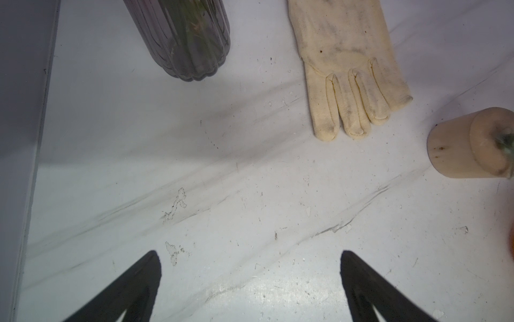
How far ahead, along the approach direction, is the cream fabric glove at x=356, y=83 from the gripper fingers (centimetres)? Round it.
20 centimetres

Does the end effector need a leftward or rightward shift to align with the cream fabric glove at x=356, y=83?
right

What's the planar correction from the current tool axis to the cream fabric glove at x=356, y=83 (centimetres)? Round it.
right 14 centimetres, up 6 centimetres

